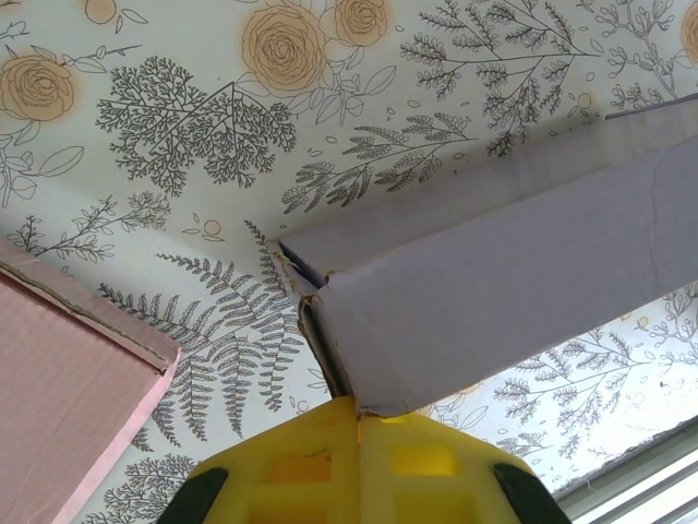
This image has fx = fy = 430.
Quick one: fingertip distance to the paper box near column 85, row 370, in metres? That's about 0.131 m.
